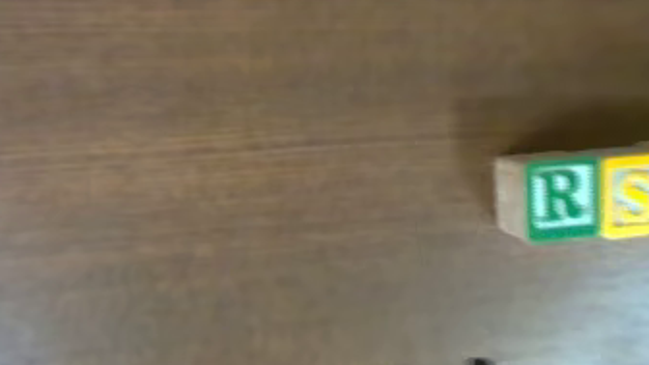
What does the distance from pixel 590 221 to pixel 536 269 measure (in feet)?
0.13

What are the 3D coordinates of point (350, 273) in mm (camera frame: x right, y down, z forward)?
(11, 36, 248)

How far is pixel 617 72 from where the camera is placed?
24.5 cm

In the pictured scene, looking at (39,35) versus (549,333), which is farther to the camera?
(549,333)

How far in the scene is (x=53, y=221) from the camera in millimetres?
239

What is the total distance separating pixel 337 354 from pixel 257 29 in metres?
0.13

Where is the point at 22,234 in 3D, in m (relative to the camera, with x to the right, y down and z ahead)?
(-0.105, 0.018, 0.238)

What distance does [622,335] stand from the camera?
259 mm

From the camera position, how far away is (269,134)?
0.786 ft

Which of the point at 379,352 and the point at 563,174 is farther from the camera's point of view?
the point at 379,352

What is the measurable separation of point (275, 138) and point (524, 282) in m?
0.12

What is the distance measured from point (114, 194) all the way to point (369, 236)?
0.09 m

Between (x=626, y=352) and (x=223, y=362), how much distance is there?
6.76 inches

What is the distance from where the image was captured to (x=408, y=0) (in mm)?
237

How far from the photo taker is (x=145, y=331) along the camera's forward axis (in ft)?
0.81

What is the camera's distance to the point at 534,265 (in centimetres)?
25.3

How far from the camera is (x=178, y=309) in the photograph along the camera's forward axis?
0.805ft

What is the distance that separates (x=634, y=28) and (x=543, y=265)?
0.346ft

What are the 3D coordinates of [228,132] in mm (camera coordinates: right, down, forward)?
(-34, -18, 239)

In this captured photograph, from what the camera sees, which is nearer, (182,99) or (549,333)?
(182,99)

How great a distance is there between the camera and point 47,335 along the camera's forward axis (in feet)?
0.80
